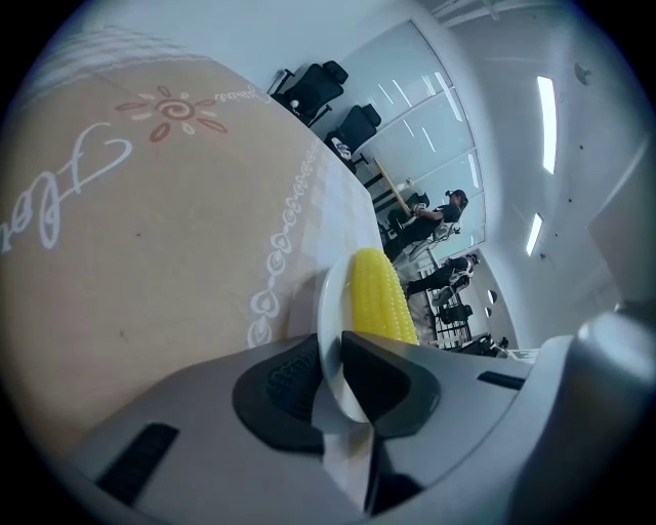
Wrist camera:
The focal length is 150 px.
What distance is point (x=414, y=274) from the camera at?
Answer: Point (x=414, y=274) sits about 3.772m away.
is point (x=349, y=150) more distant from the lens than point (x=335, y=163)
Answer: yes
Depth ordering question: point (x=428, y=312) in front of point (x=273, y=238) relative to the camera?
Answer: no
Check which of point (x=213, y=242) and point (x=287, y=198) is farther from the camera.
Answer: Point (x=287, y=198) is more distant.
